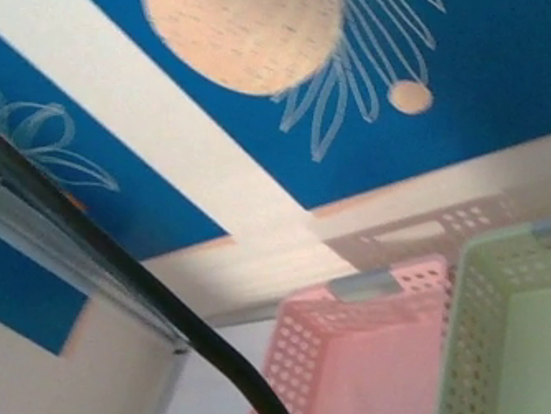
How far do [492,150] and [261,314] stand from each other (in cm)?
43.1

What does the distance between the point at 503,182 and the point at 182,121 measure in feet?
1.04

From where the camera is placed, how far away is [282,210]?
72.3cm

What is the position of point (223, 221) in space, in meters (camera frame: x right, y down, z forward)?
(-0.061, 0.018, 0.776)

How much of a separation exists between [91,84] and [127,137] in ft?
0.24

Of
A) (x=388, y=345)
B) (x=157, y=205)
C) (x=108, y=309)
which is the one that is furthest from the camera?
(x=108, y=309)

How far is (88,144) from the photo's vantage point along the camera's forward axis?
0.73 meters

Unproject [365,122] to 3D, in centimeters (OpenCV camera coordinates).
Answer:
(8.1, -7.5, 58.3)

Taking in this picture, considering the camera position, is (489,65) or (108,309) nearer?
(489,65)

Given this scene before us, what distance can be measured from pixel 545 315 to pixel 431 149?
18.2cm

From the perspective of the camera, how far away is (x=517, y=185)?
0.59m

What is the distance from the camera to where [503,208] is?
616 mm

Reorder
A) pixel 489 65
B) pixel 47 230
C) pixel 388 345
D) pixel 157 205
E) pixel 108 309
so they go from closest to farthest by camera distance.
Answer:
pixel 489 65, pixel 388 345, pixel 157 205, pixel 47 230, pixel 108 309

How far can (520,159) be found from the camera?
562mm

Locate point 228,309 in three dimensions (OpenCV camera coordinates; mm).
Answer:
(-68, 150, 946)

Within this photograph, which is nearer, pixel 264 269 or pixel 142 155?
pixel 142 155

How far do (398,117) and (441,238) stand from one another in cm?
17.1

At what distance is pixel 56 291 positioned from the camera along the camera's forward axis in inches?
36.15

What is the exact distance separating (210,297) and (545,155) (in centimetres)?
53.5

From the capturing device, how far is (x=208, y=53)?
0.57 meters

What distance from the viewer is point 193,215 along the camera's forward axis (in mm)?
781

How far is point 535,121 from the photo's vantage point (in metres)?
0.53
